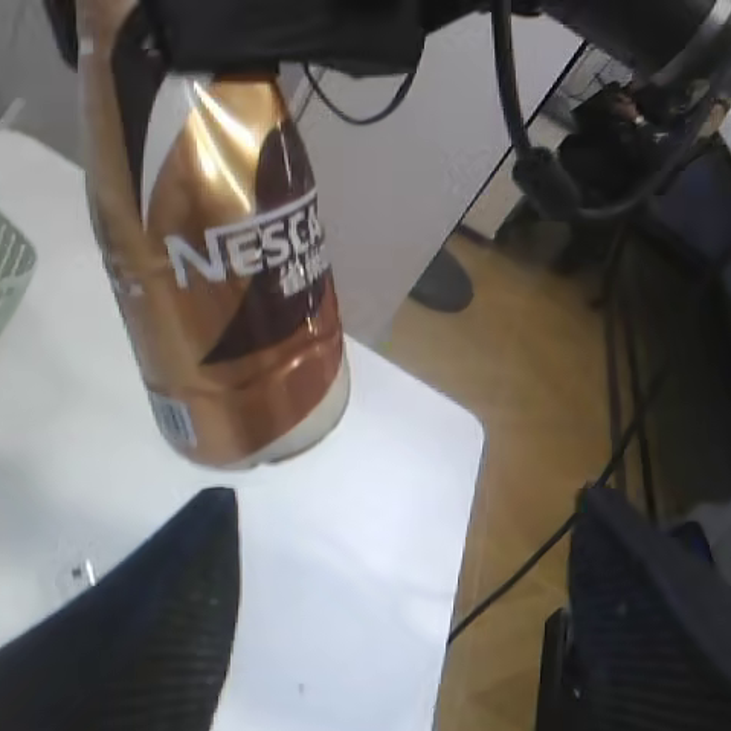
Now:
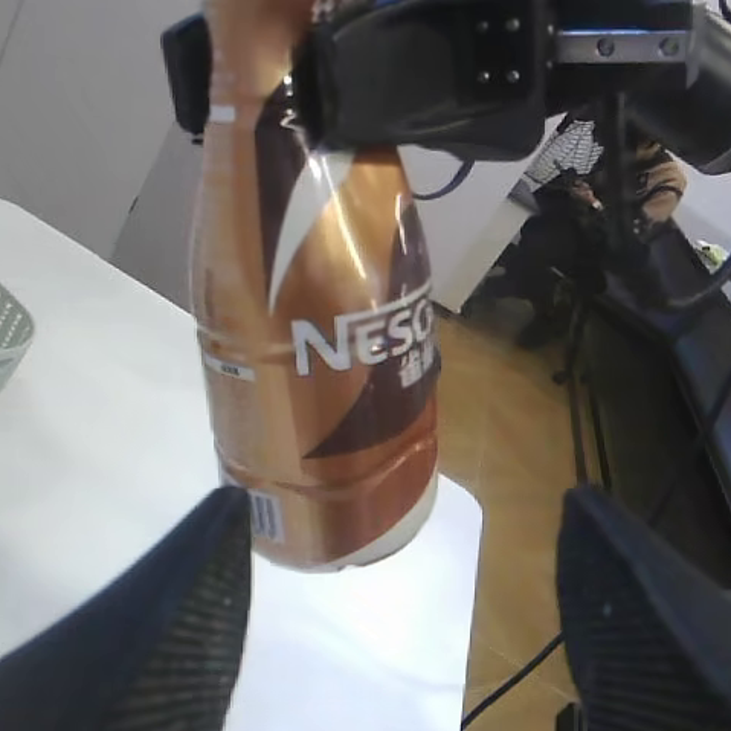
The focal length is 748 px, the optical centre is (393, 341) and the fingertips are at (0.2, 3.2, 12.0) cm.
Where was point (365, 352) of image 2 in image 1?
[239, 263]
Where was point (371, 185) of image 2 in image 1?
[234, 104]
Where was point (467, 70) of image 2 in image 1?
out of view
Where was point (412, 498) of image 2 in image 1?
[315, 398]
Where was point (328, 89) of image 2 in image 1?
[167, 14]
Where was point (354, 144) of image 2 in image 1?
[209, 65]
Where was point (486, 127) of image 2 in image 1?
[366, 41]
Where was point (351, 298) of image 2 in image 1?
[217, 212]
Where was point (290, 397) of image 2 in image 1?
[176, 308]
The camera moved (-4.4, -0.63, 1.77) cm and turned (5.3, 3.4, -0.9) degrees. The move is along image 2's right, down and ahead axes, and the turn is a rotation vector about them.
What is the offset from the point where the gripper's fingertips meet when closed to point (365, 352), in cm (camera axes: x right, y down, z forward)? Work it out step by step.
Same point in image 1: (239, 263)
Lens distortion: small
Corrected for the turn = (239, 263) rotated by (-5.3, -3.4, 0.9) degrees = (194, 329)
Shift in x = 194 - 365 = -171 px
Pixels from centre = 194 - 393 = -199 px
Depth = (focal length * move right - pixels from centre * move ahead) / shift = (748 * (-4.4) - (-199) * 1.77) / (-171) = (-3291.2 - (-352.23)) / (-171) = -2938.97 / (-171) = 17.2 cm
Right of the camera = (x - centre x) * depth / focal length = (365 - 393) * 17.2 / 748 = -0.6 cm
Down from the camera = (y - centre y) * depth / focal length = (352 - 341) * 17.2 / 748 = 0.3 cm
Offset = (right, down, depth) - fingertips = (-0.6, 0.3, 17.2) - (0.2, 3.2, 12.0) = (-0.8, -2.9, 5.2) cm
If I closed now, would that point be between the fingertips? no
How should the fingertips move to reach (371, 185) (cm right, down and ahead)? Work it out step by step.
Same point in image 1: (234, 104)
Lens distortion: small
Corrected for the turn = (234, 104) rotated by (-5.3, -3.4, 0.9) degrees = (195, 173)
Shift in x = 195 - 371 = -176 px
Pixels from centre = 195 - 393 = -198 px
Depth = (focal length * move right - pixels from centre * move ahead) / shift = (748 * (-4.4) - (-198) * 1.77) / (-176) = (-3291.2 - (-350.46)) / (-176) = -2940.74 / (-176) = 16.7 cm
Right of the camera = (x - centre x) * depth / focal length = (371 - 393) * 16.7 / 748 = -0.5 cm
Down from the camera = (y - centre y) * depth / focal length = (185 - 341) * 16.7 / 748 = -3.5 cm
Offset = (right, down, depth) - fingertips = (-0.5, -3.5, 16.7) - (0.2, 3.2, 12.0) = (-0.7, -6.7, 4.7) cm
If I closed now, would that point be between the fingertips? no
